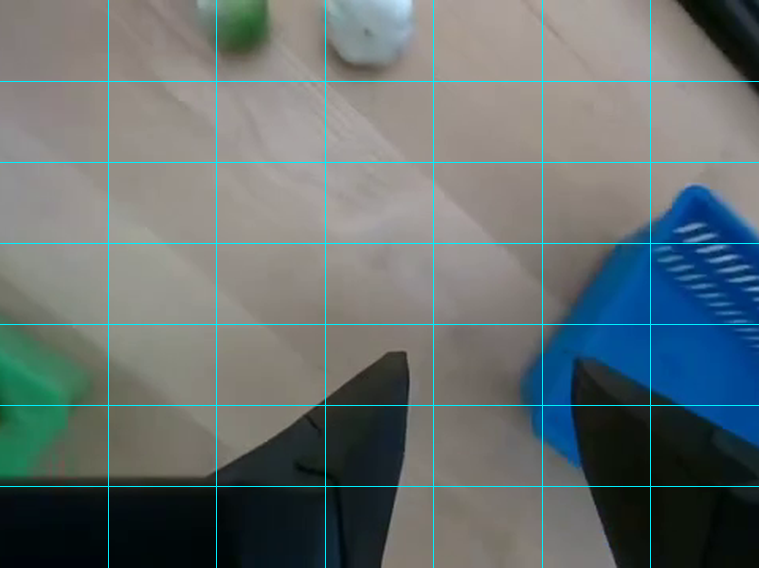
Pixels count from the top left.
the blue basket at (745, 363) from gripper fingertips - 0.209 meters
